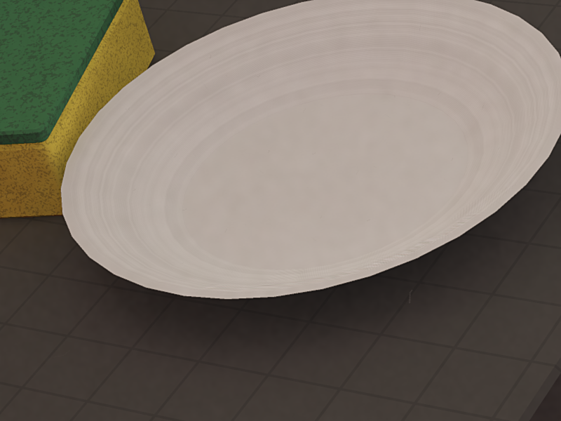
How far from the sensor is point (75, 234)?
0.842m

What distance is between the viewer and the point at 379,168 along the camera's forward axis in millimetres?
865

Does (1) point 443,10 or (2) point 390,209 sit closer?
(2) point 390,209

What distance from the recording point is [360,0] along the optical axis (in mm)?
924

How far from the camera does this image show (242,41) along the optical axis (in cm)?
92.7

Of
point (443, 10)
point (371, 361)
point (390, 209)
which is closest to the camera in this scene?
point (371, 361)

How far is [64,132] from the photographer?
88.9cm

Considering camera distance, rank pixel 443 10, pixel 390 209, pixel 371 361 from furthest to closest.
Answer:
pixel 443 10 → pixel 390 209 → pixel 371 361

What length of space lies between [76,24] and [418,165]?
15.4cm

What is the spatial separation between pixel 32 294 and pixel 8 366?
39 mm

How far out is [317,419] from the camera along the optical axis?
2.518ft

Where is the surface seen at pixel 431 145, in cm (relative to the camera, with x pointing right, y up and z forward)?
(5.4, 2.3, 86.8)

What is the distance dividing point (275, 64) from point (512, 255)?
0.502 ft

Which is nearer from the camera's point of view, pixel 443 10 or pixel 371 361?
pixel 371 361

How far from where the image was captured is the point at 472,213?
0.805 m

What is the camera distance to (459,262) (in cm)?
81.6

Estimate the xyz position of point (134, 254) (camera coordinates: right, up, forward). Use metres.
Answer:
(-0.050, -0.015, 0.836)

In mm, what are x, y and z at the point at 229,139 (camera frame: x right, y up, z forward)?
(-19, 26, 904)

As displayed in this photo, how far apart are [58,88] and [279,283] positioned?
0.136 m

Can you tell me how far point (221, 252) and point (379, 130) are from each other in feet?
0.266

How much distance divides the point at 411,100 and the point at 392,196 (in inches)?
2.31

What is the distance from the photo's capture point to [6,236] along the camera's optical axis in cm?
89.6

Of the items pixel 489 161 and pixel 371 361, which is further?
pixel 489 161
